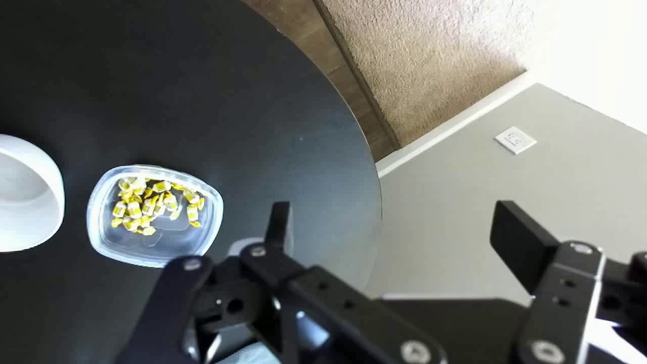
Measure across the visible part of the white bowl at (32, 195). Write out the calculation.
Real size ≈ 14.0 cm
Edge pixels: (32, 144), (32, 246)
Size in pixels = 246 − 144 = 102 px
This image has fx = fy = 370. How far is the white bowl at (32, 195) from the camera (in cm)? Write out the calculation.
Distance from the camera = focal length × real size ÷ size in pixels = 370 × 14.0 ÷ 102 = 50.8 cm
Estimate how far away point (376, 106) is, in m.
1.46
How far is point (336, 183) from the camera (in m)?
0.65
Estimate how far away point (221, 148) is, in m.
0.57
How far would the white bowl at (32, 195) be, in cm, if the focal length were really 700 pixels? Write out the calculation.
Distance from the camera = focal length × real size ÷ size in pixels = 700 × 14.0 ÷ 102 = 96.1 cm
